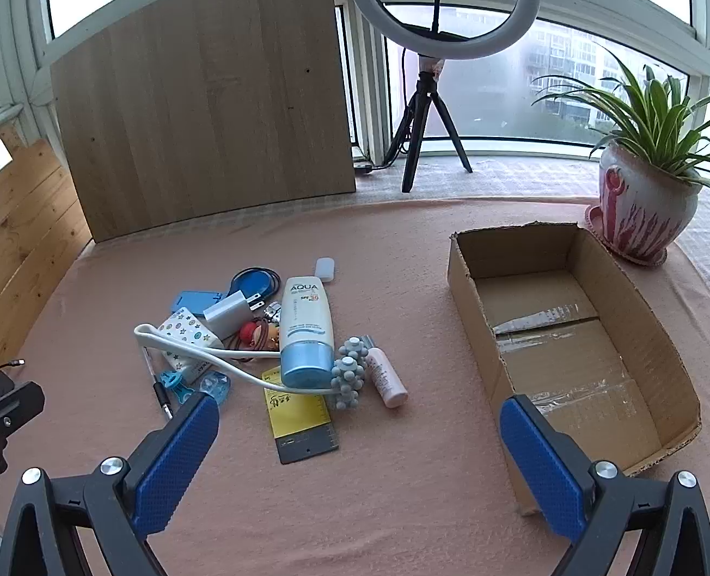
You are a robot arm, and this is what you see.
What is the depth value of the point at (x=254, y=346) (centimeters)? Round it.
Approx. 31 centimeters
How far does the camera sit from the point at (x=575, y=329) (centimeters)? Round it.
Approx. 29 centimeters
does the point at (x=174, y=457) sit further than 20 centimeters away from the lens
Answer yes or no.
No
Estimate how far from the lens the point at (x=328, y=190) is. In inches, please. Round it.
Approx. 21 inches
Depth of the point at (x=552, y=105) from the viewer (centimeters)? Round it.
Approx. 55 centimeters
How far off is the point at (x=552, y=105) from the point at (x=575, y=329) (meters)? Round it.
Approx. 0.54 meters
